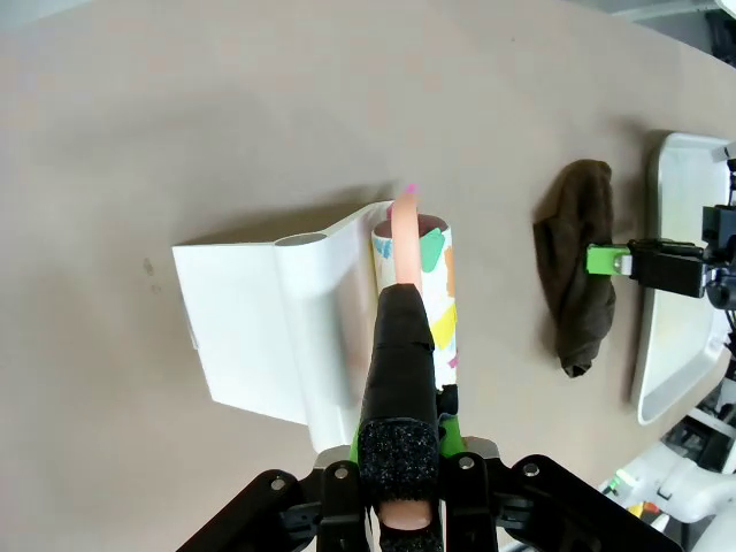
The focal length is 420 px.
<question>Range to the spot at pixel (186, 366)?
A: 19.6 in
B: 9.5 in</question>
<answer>B</answer>
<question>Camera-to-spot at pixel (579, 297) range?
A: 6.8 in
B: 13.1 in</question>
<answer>B</answer>
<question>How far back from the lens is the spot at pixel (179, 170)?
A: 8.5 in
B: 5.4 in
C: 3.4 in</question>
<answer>A</answer>
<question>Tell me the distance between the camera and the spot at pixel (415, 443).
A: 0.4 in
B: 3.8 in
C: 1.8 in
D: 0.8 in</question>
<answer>B</answer>
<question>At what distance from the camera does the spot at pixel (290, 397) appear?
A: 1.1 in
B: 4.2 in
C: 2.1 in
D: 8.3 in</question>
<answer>D</answer>
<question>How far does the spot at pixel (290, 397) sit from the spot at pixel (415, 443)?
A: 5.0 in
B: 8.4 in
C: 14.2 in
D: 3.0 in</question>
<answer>A</answer>
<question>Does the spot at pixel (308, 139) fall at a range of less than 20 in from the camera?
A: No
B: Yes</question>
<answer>B</answer>
